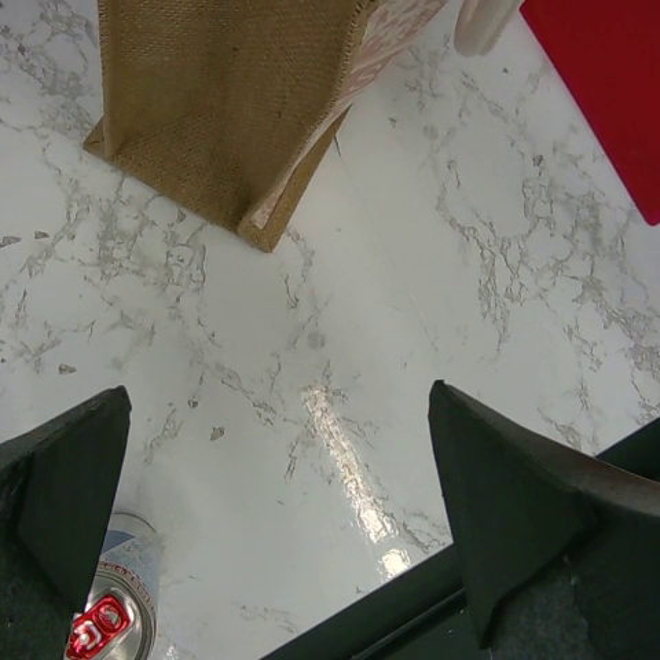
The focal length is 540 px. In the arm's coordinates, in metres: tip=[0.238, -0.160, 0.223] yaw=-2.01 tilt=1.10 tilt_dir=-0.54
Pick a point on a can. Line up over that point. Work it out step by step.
Can: pixel (114, 629)
Spot straight below the gripper: (218, 429)
Gap right in the image ≈ -0.048 m
Gap up in the image ≈ -0.080 m
Image right, in the arm's axes = (cos(yaw), sin(yaw)) = (cos(-2.01), sin(-2.01)) = (-0.425, -0.905)
Image up, in the arm's axes = (-sin(yaw), cos(yaw)) = (0.905, -0.425)
Move = gap right * image right + gap up * image up = -0.048 * (-0.425, -0.905) + (-0.080) * (0.905, -0.425) = (-0.052, 0.077) m
New position = tip + move = (0.238, -0.160) + (-0.052, 0.077) = (0.186, -0.083) m
Length of the move = sqrt((-0.052)^2 + 0.077^2) = 0.093 m
Already lined up (within 0.02 m)? 0.093 >= 0.02, so no
